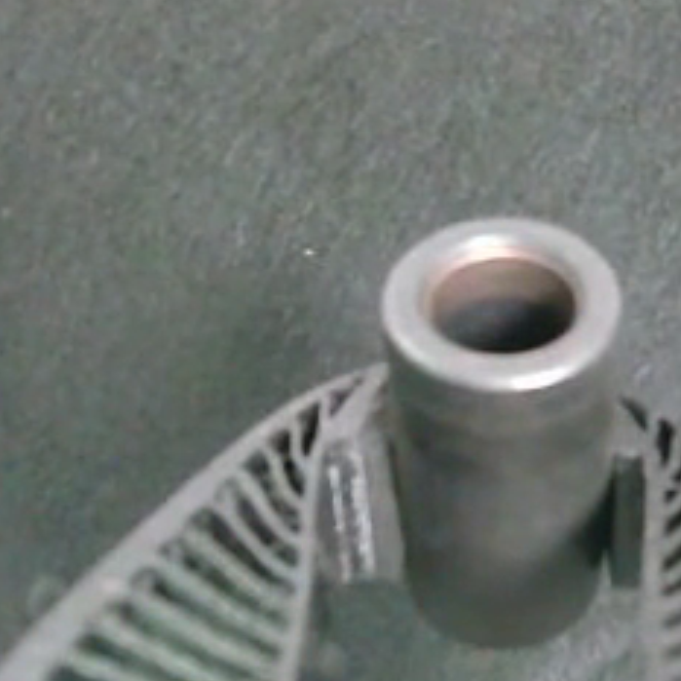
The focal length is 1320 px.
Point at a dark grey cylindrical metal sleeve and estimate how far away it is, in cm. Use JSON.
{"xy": [504, 302], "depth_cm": 11.6}
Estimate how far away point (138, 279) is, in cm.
19.1
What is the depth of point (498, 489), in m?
0.111
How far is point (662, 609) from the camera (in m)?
0.097
